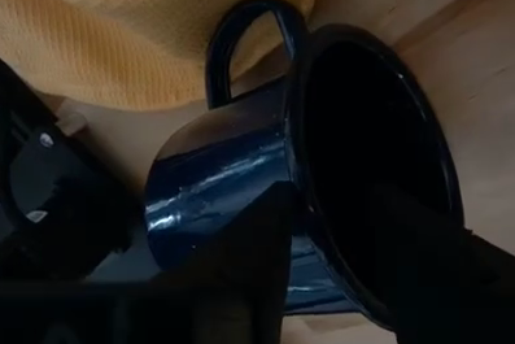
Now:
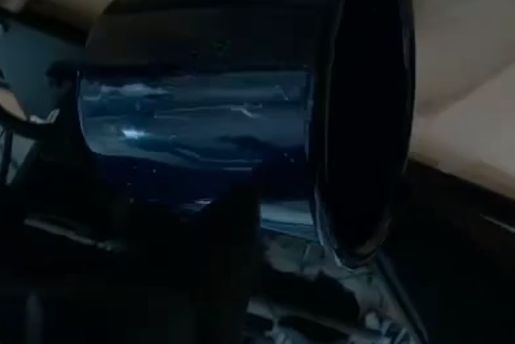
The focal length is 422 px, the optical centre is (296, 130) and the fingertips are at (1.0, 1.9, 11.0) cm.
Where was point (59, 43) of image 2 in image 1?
[81, 164]
